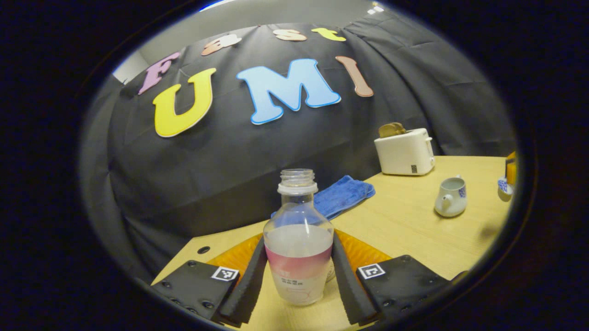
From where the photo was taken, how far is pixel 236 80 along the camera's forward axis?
47.6cm

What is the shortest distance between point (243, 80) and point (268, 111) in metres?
0.21

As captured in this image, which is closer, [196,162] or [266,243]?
[266,243]

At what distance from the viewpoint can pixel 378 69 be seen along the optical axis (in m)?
0.62

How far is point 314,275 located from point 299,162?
45.8 centimetres

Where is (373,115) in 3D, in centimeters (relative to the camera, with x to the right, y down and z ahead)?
(38.9, -29.0, 59.8)

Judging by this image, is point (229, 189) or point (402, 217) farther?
point (229, 189)

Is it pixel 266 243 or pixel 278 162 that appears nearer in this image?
pixel 266 243

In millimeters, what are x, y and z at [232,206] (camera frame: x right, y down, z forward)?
(-239, 168, 516)

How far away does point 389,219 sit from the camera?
11.18 inches

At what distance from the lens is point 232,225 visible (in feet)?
1.74

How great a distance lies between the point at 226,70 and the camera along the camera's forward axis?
0.47 m

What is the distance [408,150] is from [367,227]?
335 mm

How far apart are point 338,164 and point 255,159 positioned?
1.062ft

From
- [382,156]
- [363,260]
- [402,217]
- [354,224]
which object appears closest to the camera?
[363,260]

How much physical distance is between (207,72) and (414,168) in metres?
0.96

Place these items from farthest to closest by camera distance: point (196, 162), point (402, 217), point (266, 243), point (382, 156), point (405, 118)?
point (405, 118), point (382, 156), point (196, 162), point (402, 217), point (266, 243)

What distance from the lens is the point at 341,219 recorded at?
385mm

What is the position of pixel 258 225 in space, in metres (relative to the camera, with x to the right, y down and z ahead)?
(-0.139, 0.254, 0.526)

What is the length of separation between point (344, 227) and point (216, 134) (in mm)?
542

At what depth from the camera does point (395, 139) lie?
43.5cm

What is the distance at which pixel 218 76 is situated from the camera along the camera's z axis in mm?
461

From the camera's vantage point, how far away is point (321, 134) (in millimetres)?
544
